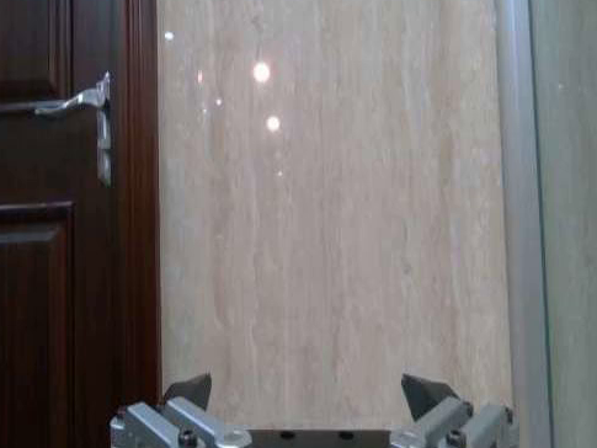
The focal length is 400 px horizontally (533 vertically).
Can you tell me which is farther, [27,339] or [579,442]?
[27,339]

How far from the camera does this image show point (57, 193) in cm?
66.2

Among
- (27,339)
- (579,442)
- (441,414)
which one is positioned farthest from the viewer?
(27,339)

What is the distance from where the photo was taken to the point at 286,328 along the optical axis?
0.549 m

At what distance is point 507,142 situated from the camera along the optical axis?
1.835ft

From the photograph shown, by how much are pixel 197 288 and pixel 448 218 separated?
361 millimetres

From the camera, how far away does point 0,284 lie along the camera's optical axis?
65.0 cm

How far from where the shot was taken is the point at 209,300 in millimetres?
553

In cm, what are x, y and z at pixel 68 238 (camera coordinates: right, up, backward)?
(-39.0, -1.8, -65.6)

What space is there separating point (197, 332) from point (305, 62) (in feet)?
1.081

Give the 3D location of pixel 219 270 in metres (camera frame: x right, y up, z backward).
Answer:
(-0.111, -0.049, -0.557)

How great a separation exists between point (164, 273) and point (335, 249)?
244 mm

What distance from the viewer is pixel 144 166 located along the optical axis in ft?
1.813

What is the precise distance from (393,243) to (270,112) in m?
0.224

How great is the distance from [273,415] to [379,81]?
385 mm

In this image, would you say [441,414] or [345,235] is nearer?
[441,414]

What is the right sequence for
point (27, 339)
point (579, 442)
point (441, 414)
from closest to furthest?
1. point (441, 414)
2. point (579, 442)
3. point (27, 339)

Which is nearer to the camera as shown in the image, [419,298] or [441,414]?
[441,414]

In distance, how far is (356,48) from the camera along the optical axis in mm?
584

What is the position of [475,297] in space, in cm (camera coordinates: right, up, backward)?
(24.6, -7.6, -55.1)

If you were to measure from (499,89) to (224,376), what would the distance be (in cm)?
49.4

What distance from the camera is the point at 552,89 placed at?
1.745 feet

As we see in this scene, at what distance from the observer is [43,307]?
2.125 feet
